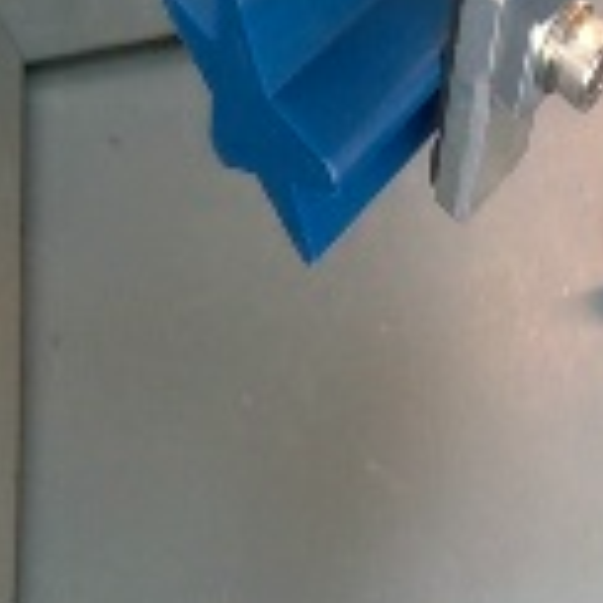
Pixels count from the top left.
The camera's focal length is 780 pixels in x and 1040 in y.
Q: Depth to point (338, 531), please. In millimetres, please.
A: ~289 mm
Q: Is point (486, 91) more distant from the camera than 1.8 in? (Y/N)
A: Y
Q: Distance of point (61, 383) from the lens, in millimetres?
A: ~314 mm
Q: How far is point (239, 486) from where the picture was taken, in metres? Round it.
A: ~0.30 m
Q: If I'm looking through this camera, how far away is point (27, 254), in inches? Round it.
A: ~13 in
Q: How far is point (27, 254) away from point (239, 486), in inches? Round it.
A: ~5 in
